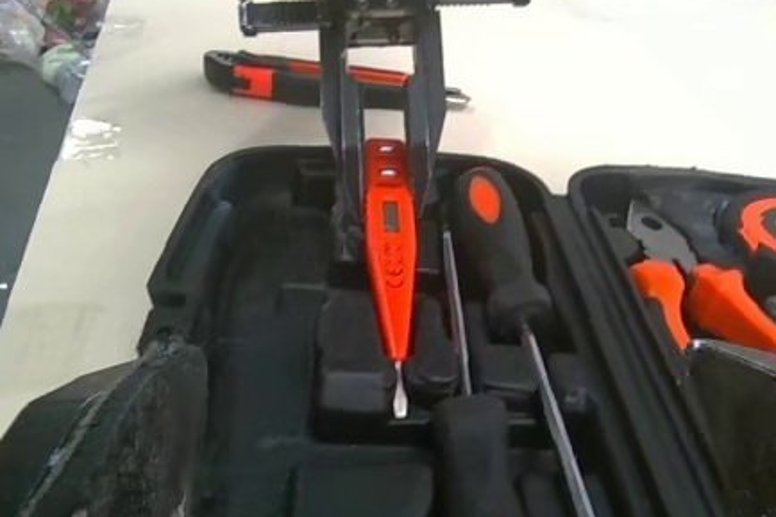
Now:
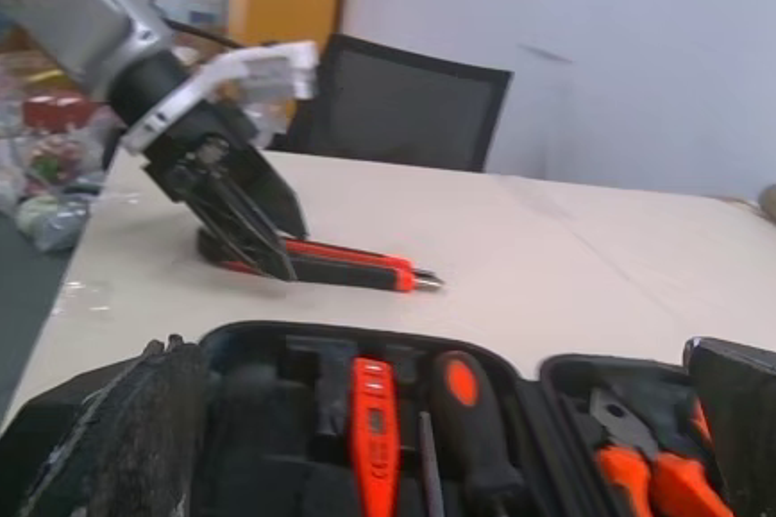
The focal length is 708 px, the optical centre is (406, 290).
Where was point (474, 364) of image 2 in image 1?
[499, 180]
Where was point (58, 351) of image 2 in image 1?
[70, 191]
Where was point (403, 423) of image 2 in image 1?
[423, 240]
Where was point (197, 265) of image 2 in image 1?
[205, 94]
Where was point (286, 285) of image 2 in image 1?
[298, 110]
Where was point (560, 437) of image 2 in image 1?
[590, 252]
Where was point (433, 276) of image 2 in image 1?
[458, 93]
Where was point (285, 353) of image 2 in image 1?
[299, 179]
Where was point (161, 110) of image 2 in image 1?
moved
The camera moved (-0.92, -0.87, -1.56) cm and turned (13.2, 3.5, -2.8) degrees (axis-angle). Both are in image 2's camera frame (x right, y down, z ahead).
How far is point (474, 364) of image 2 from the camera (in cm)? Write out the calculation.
Same point in image 1: (499, 180)
Lens distortion: small
Corrected for the turn = (499, 180) rotated by (-13.2, -3.5, 2.8) degrees = (456, 348)
Disparity in x = 456 - 474 = -18 px
Pixels from centre = 456 - 406 = 50 px
Depth = (focal length * move right - pixels from centre * move ahead) / disparity = (708 * (-0.92) - 50 * (-1.56)) / (-18) = (-651.36 - (-78)) / (-18) = -573.36 / (-18) = 31.9 cm
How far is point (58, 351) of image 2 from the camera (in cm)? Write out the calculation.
Same point in image 1: (70, 191)
Lens distortion: small
Corrected for the turn = (70, 191) rotated by (-13.2, -3.5, 2.8) degrees = (20, 337)
Disparity in x = 20 - 58 = -38 px
Pixels from centre = 20 - 406 = -386 px
Depth = (focal length * move right - pixels from centre * move ahead) / disparity = (708 * (-0.92) - (-386) * (-1.56)) / (-38) = (-651.36 - 602.16) / (-38) = -1253.52 / (-38) = 33.0 cm
